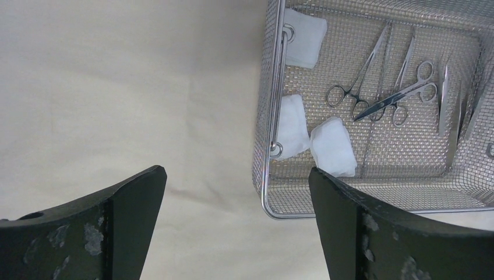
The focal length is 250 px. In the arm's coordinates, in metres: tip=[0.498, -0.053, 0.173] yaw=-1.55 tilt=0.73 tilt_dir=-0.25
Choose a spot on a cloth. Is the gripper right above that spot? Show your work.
Cloth: at (309, 25)
Where the gripper would land: (211, 132)
Gap right in the image ≈ 0.108 m
Gap up in the image ≈ 0.120 m
Image right, in the arm's axes = (cos(yaw), sin(yaw)) = (cos(-1.55), sin(-1.55)) = (0.021, -1.000)
Image up, in the arm's axes = (-sin(yaw), cos(yaw)) = (1.000, 0.021)
Move = gap right × image right + gap up × image up = 0.108 × (0.021, -1.000) + 0.120 × (1.000, 0.021) = (0.122, -0.105) m
Target = tip + move = (0.498, -0.053) + (0.122, -0.105) = (0.620, -0.158) m
Distance to move = √(0.122² + (-0.105)²) = 0.161 m
Lined up (within 0.02 m)? 0.161 ≥ 0.02, so no
